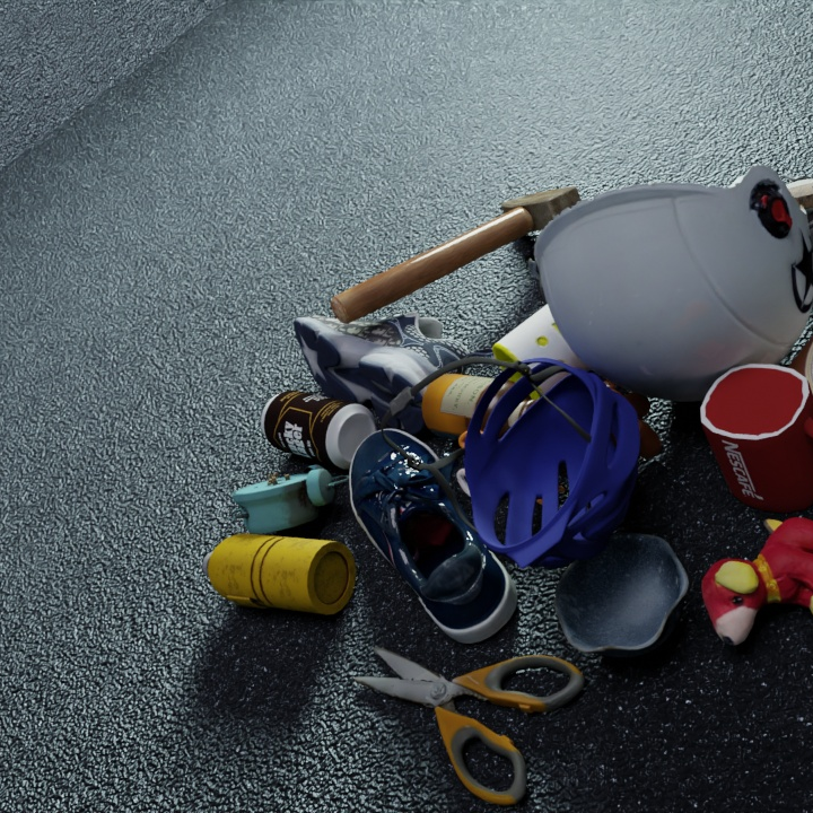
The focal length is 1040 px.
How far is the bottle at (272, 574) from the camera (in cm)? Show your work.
Endpoints: (206, 564), (355, 580)
Actual span ≈ 14.7 cm
Span in pixels = sqrt((355 - 206)^2 + (580 - 564)^2) = 150 px
Depth = focal length * actual span / span in pixels = 1040 * 14.7 / 150 = 101.9 cm
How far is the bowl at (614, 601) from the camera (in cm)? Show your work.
Endpoints: (555, 592), (686, 592)
Actual span ≈ 10.4 cm
Span in pixels = 686 - 555 = 131 px
Depth = focal length * actual span / span in pixels = 1040 * 10.4 / 131 = 82.6 cm
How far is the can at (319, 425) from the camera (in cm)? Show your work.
Endpoints: (265, 406), (376, 430)
Actual span ≈ 12.5 cm
Span in pixels = sqrt((376 - 265)^2 + (430 - 406)^2) = 114 px
Depth = focal length * actual span / span in pixels = 1040 * 12.5 / 114 = 114.0 cm
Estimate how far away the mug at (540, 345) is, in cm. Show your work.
Endpoints: (524, 320), (562, 379)
Actual span ≈ 7.2 cm
Span in pixels = sqrt((562 - 524)^2 + (379 - 320)^2) = 70 px
Depth = focal length * actual span / span in pixels = 1040 * 7.2 / 70 = 107.0 cm
